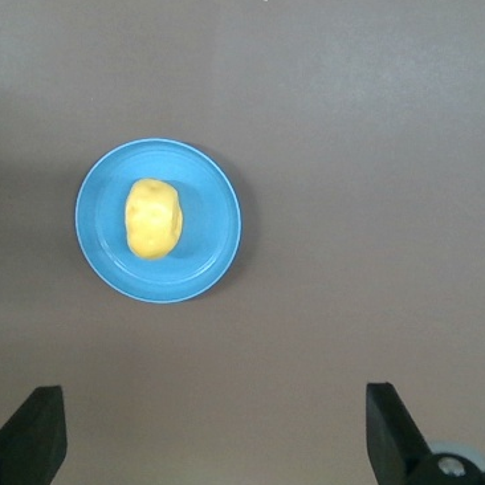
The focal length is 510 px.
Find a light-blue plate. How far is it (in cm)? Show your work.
Position in the image: (174, 277)
Edges: (76, 221), (240, 221)
Span in the image = 240 − 76 = 164 px
Physical span ≈ 19.9 cm
Distance from the camera = focal length × physical span ÷ span in the image = 510 × 19.9 ÷ 164 = 61.9 cm
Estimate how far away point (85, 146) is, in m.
0.618
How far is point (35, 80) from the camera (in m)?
0.608
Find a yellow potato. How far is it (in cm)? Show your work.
Position in the image: (154, 211)
Edges: (153, 179), (153, 259)
Span in the image = 259 − 179 = 80 px
Physical span ≈ 9.0 cm
Distance from the camera = focal length × physical span ÷ span in the image = 510 × 9.0 ÷ 80 = 57.4 cm
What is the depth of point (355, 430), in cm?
65.7
